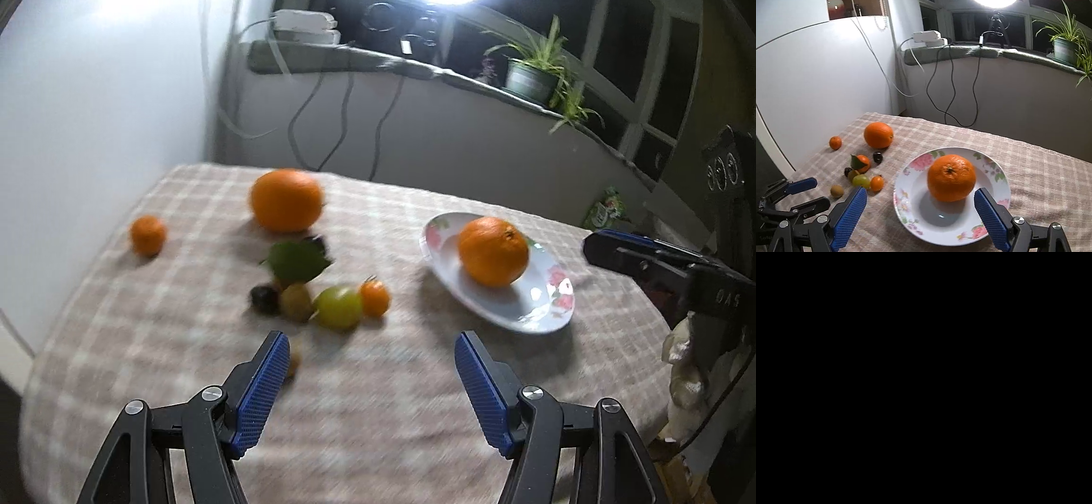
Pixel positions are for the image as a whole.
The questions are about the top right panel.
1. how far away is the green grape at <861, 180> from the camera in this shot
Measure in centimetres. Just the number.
26.0
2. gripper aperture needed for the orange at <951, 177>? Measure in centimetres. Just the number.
7.1
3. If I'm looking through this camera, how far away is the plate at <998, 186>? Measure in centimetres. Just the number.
20.7
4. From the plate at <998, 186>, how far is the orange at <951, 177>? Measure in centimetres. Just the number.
8.4
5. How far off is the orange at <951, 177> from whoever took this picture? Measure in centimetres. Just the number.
19.4
